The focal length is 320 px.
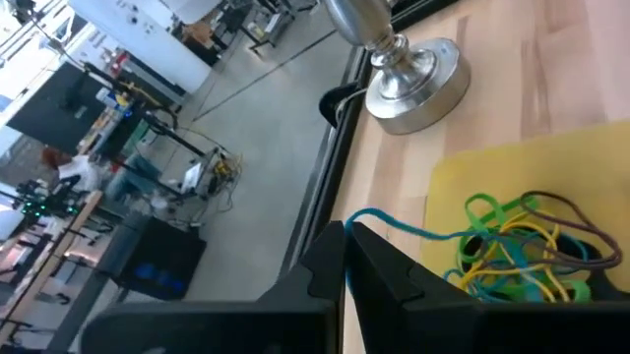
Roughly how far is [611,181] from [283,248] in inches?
67.72

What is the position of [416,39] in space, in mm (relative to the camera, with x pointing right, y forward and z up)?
(150, 480, 212)

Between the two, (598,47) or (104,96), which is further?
(104,96)

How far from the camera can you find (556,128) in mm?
267

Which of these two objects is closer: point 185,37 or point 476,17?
point 476,17

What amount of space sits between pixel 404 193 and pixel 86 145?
307.9cm

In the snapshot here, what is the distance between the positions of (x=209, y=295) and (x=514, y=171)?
2.22 m

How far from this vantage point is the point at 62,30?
4.48 m

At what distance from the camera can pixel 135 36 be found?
15.556 ft

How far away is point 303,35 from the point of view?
3.62m

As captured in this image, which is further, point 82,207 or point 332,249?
point 82,207

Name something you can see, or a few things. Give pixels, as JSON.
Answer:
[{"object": "thin blue band", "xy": [400, 225]}]

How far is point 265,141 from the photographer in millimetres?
2816

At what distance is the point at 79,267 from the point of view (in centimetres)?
274.0

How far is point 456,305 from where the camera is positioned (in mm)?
40

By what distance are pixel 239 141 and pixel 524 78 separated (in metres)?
3.11

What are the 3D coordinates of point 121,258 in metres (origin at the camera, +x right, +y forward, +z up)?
(-1.366, 2.199, -0.544)

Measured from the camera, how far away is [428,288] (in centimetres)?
6.2
